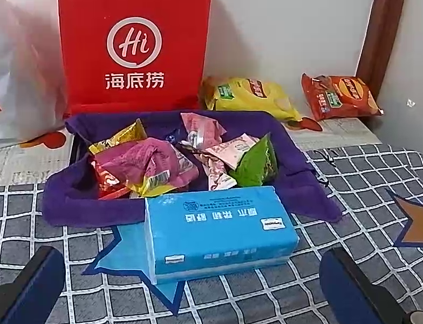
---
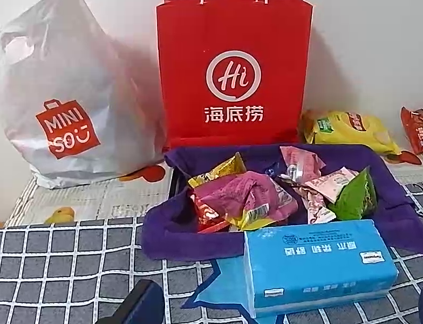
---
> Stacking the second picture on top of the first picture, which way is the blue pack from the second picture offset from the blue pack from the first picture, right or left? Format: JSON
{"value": "right"}
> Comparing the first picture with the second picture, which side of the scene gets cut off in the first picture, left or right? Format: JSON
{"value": "left"}
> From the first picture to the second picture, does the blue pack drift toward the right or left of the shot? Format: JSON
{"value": "right"}
